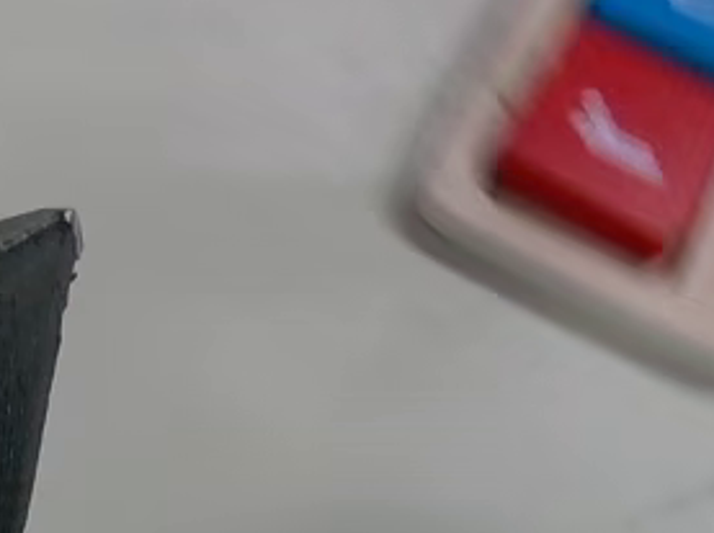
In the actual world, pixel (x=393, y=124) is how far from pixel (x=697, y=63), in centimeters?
5.1 centimeters
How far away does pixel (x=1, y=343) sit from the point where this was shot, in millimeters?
82 millimeters
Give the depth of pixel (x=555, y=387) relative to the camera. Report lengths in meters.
0.138 meters
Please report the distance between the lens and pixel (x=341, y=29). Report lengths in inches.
6.1 inches
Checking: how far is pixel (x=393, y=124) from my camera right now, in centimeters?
15.0 centimeters
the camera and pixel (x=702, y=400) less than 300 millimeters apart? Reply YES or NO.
YES
